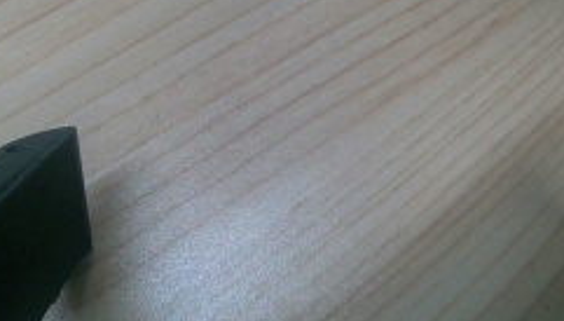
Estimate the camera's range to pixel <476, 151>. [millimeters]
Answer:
About 105 mm
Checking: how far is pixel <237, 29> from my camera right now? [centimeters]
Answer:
About 11.6 cm
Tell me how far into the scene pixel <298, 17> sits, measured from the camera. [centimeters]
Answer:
About 11.7 cm
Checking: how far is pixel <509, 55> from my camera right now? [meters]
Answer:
About 0.113 m
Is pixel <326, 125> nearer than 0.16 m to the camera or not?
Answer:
Yes
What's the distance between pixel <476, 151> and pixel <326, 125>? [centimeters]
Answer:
About 3.1 cm
